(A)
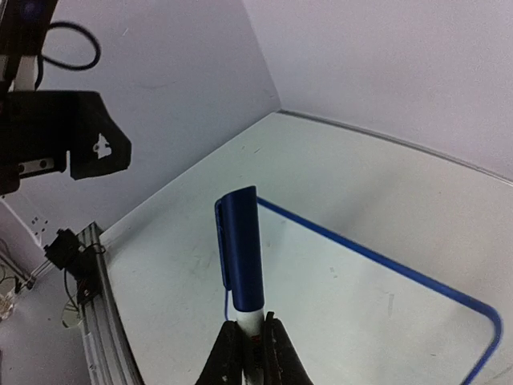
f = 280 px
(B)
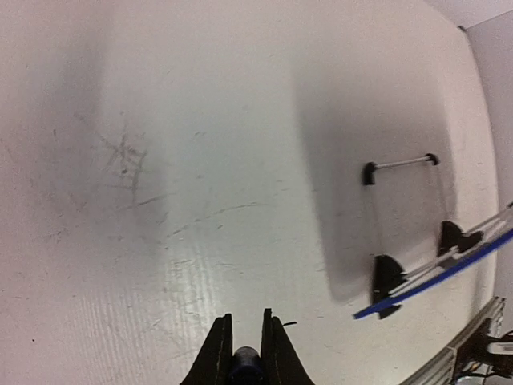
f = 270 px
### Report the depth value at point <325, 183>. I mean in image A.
approximately 56.7 centimetres

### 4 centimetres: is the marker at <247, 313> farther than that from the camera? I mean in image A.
yes

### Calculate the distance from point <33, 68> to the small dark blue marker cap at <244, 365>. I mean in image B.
approximately 23.9 centimetres

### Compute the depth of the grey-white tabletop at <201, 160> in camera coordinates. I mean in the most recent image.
approximately 20.7 centimetres

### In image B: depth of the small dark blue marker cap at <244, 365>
approximately 6.5 centimetres

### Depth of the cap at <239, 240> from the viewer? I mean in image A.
approximately 8.8 centimetres

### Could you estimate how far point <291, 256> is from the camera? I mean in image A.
approximately 25.8 centimetres

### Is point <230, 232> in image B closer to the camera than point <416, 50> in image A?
yes

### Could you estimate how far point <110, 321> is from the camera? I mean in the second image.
approximately 17.1 centimetres

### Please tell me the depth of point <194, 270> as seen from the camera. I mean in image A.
approximately 51.7 centimetres

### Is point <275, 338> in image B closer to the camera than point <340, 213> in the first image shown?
yes

